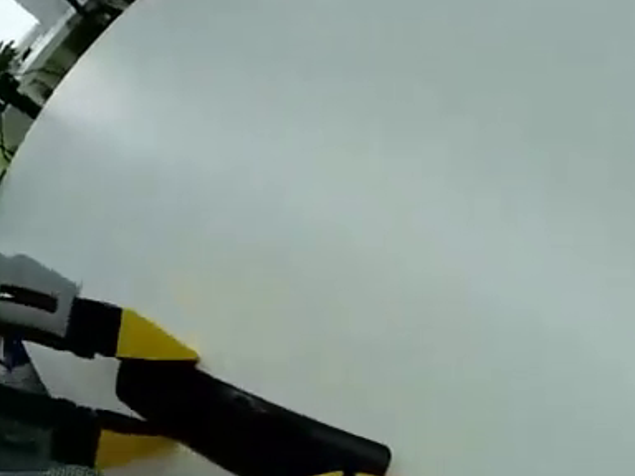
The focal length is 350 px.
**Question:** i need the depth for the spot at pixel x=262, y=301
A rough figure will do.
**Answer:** Roughly 6in from the viewpoint.

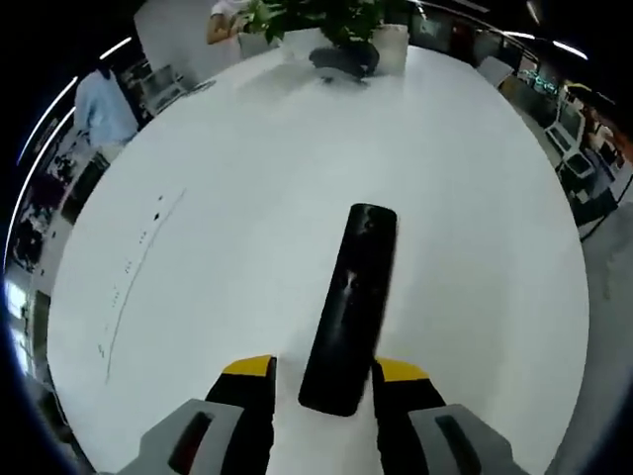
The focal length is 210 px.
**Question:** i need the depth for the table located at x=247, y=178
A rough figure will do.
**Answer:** Roughly 8in from the viewpoint.

